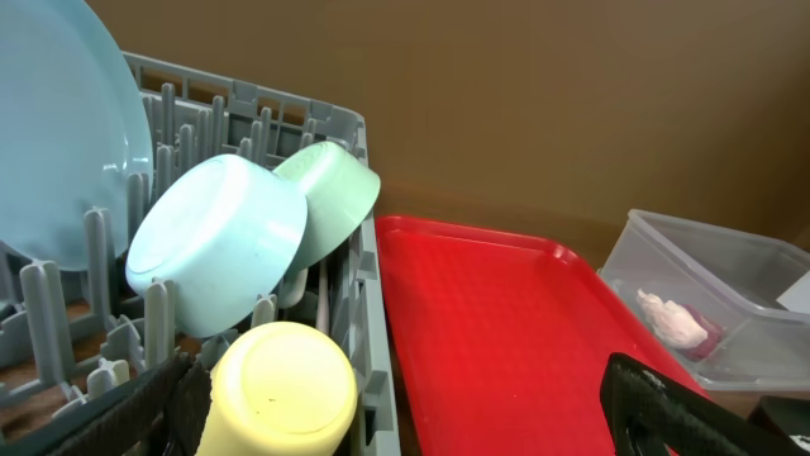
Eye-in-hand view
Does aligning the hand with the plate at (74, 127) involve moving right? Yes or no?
No.
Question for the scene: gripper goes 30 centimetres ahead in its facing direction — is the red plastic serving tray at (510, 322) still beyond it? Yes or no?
No.
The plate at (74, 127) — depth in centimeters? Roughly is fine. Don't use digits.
Twenty-eight centimetres.
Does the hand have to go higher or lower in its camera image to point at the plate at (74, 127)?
Up.
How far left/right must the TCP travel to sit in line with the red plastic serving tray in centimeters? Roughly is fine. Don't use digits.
Ten centimetres to the right.
